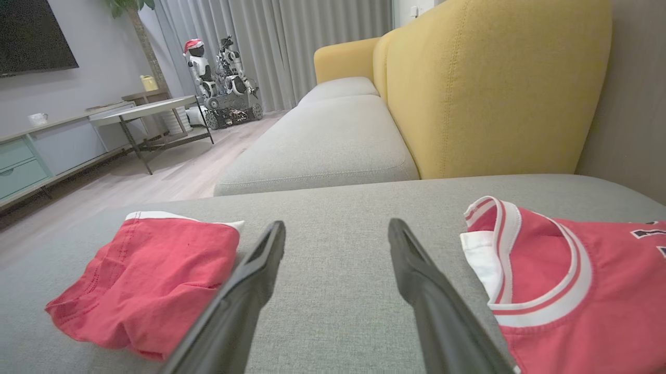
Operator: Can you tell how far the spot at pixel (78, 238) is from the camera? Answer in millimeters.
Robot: 454 millimeters
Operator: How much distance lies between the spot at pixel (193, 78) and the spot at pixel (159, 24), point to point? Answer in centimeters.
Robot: 74.4 centimeters
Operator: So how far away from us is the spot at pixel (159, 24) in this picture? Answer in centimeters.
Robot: 321.4 centimeters
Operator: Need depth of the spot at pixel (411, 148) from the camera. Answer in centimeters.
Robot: 73.5 centimeters
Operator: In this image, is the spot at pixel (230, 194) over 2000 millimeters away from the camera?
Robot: No
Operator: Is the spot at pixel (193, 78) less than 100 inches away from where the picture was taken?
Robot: No
